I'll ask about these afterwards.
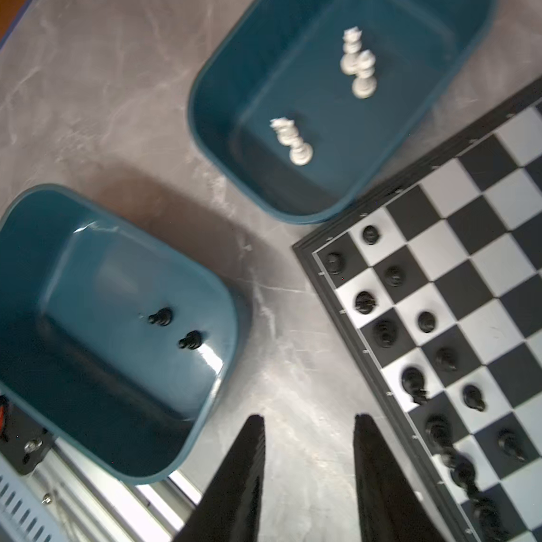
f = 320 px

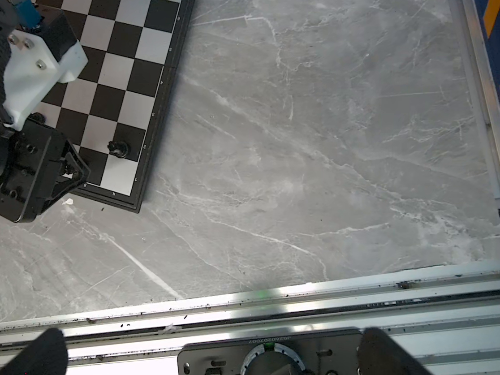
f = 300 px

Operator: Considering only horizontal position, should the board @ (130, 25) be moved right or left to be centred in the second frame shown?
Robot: right
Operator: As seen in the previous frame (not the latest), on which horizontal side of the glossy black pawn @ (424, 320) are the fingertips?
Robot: left
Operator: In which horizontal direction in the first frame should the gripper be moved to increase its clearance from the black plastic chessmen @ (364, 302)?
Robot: left
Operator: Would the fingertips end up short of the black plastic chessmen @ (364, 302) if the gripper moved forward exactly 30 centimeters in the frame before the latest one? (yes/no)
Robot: no
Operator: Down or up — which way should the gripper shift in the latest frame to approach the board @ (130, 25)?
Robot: up
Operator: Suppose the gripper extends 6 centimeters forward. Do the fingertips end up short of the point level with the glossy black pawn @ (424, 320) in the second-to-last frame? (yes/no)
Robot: yes
